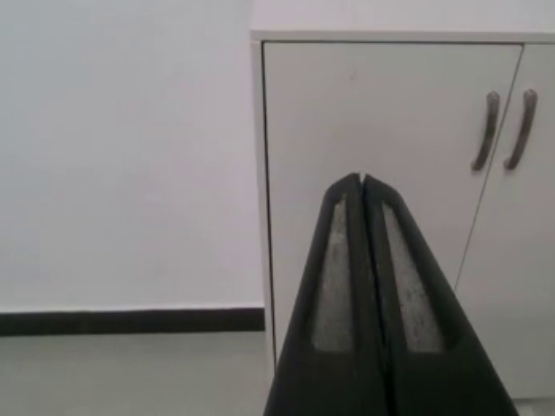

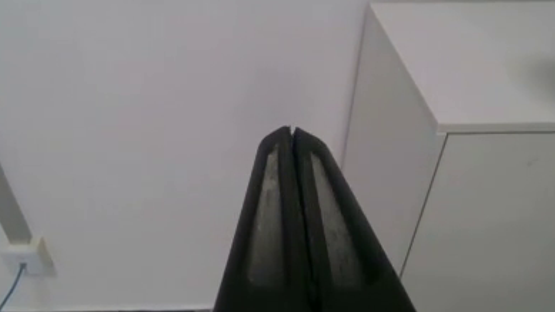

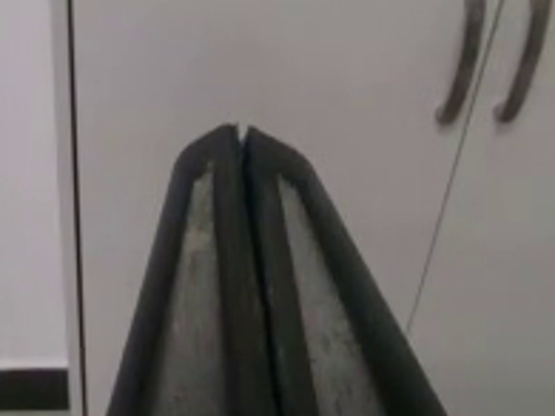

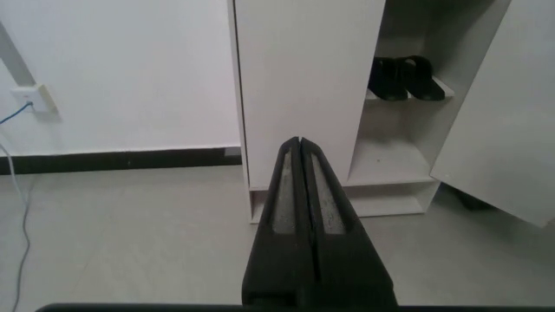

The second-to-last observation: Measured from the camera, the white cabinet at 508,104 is 54 cm away.
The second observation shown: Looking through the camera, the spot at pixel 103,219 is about 75 cm away.
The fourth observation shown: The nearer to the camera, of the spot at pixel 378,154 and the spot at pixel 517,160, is the spot at pixel 517,160.
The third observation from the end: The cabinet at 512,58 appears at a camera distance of 44 cm.
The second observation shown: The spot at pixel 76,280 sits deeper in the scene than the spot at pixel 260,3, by 30 cm.
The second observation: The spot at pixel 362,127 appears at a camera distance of 58 cm.
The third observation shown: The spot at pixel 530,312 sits 66 cm from the camera.
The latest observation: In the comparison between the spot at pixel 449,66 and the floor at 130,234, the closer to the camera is the spot at pixel 449,66.
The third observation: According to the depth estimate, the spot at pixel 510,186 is 59 cm from the camera.
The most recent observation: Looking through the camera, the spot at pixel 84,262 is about 66 cm away.
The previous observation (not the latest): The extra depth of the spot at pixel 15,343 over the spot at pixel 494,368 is 26 cm.
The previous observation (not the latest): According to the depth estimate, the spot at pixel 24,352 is 97 cm from the camera.
